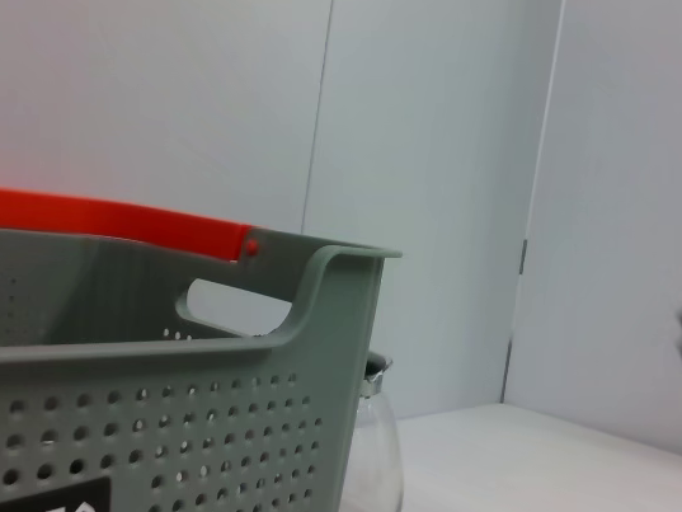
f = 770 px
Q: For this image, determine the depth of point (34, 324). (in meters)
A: 0.481 m.
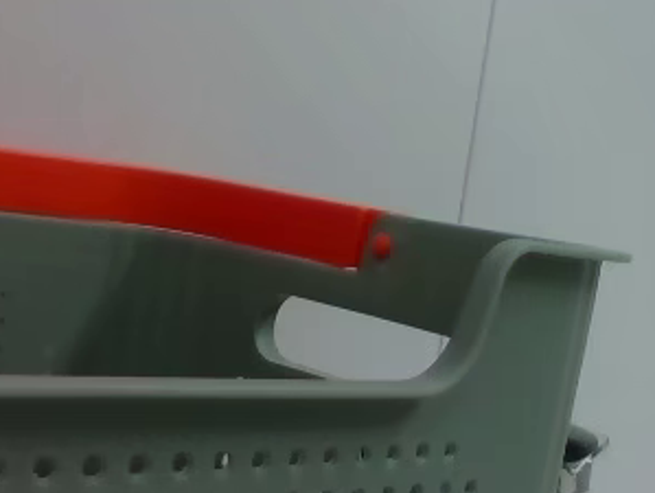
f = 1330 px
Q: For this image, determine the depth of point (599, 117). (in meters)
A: 0.754 m.
